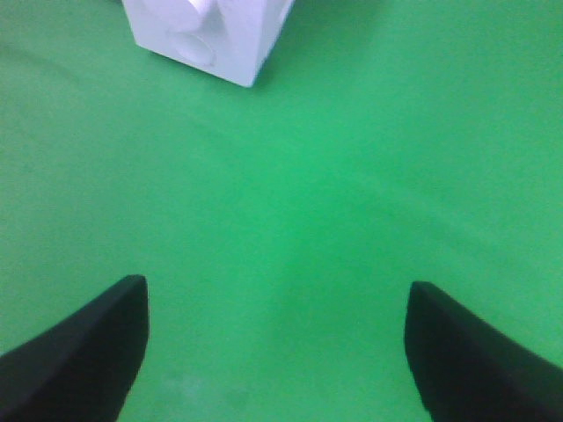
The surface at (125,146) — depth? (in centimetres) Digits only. 32.7
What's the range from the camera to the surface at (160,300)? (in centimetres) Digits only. 30.4
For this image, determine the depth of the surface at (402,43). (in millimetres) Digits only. 380
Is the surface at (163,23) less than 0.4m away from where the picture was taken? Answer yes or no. yes
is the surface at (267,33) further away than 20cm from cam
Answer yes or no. yes
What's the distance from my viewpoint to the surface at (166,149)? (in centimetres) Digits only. 33.0
